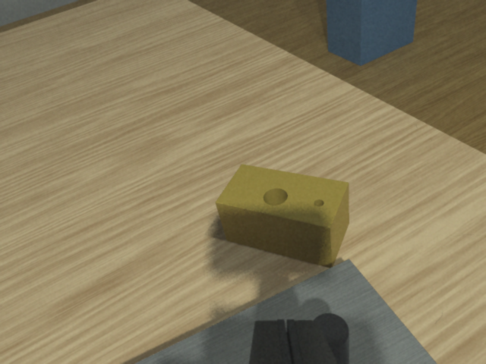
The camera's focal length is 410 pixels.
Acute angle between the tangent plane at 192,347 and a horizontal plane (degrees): 0
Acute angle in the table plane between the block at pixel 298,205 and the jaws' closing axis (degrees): 25
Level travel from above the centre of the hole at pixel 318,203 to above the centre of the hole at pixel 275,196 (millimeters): 27
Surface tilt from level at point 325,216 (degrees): 0
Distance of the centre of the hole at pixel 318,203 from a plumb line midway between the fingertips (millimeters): 116
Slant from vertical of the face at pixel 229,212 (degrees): 0
